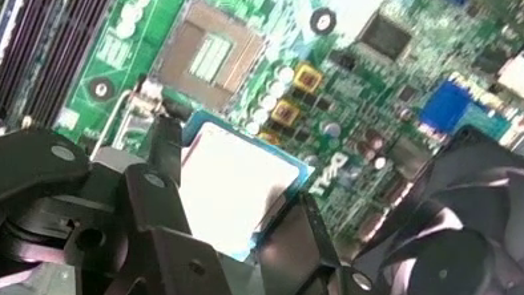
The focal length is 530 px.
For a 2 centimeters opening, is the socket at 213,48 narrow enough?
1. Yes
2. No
2.
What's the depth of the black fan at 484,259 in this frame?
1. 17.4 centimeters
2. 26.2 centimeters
1.
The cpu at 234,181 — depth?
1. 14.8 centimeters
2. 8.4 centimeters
1.
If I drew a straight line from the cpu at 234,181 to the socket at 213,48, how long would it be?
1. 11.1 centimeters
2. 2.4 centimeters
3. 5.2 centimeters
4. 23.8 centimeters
1.
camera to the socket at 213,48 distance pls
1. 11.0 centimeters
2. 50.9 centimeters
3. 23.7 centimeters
3.
